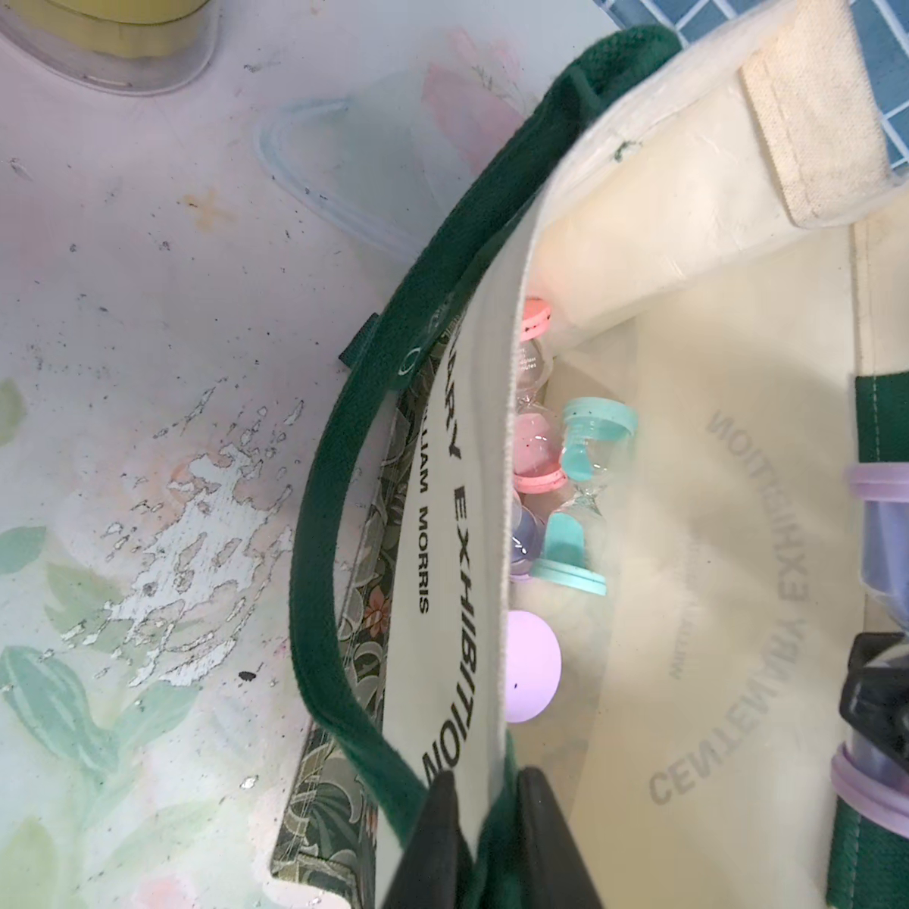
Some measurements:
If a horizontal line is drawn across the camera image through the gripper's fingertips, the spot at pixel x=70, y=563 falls above it.
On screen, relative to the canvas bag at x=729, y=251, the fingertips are lower.
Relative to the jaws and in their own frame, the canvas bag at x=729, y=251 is 8.9 centimetres to the right, 7.1 centimetres up and 14.5 centimetres forward.
